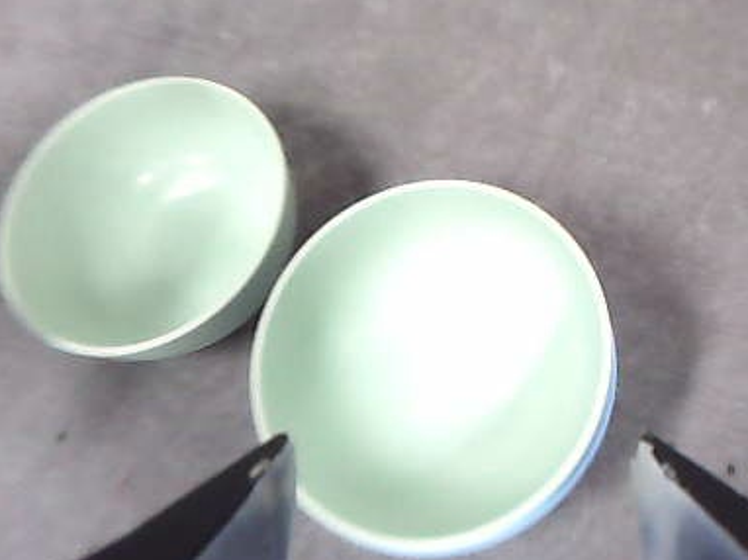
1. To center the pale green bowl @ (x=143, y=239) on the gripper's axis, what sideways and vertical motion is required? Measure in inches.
Left by 6.3 in; down by 2.5 in.
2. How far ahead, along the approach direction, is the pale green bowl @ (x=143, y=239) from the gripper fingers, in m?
0.312 m.
